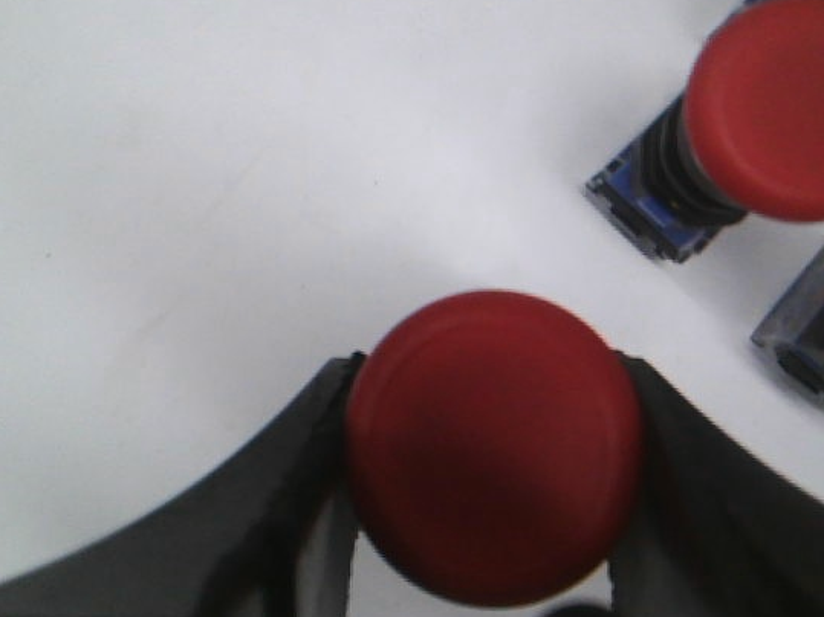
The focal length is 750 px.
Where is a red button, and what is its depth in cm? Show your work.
Pixel: (494, 434)
Edge pixels: (493, 292), (493, 605)
Span in pixels = 605 - 292 = 313 px
Physical span ≈ 4.0 cm
Distance from the camera = focal length × physical span / span in pixels = 750 × 4.0 / 313 = 9.6 cm
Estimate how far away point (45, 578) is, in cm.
6.3
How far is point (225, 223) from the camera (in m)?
0.189
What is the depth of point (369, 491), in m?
0.099
